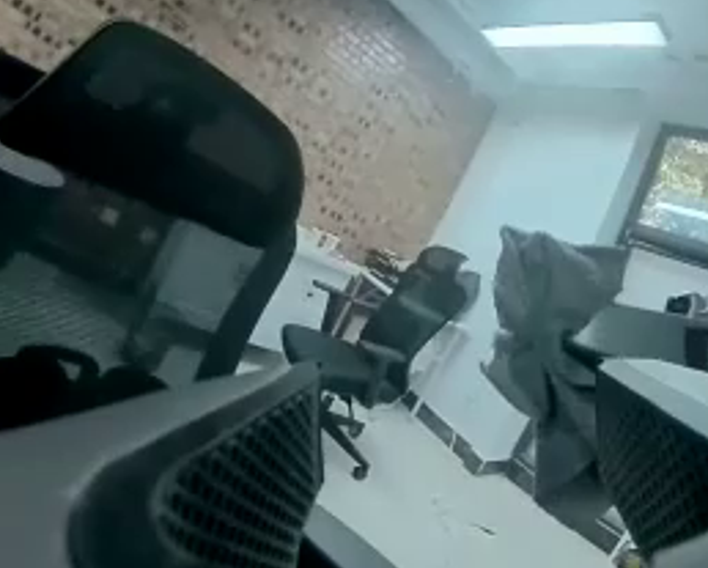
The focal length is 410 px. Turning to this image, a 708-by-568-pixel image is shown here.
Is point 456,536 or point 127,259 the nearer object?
point 127,259

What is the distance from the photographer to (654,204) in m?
2.294

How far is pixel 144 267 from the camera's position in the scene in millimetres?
536

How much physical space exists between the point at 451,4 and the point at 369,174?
1.364 m

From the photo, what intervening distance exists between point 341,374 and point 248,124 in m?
1.520

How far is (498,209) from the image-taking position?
2971mm

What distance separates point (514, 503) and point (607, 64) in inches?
120.62

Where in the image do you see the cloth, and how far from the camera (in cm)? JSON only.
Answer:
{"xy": [547, 300], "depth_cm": 17.7}

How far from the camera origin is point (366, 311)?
326.5cm

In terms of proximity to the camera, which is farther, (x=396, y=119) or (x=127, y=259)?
(x=396, y=119)

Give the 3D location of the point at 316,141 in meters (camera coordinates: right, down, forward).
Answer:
(-0.274, -0.934, 2.708)

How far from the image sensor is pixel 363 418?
8.928ft

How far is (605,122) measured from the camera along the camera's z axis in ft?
7.849

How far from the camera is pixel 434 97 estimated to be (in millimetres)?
2966

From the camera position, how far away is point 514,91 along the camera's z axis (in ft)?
10.218

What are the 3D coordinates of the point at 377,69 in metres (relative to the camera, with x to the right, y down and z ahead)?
(0.112, -1.490, 2.678)

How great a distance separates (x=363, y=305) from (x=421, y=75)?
181.4cm
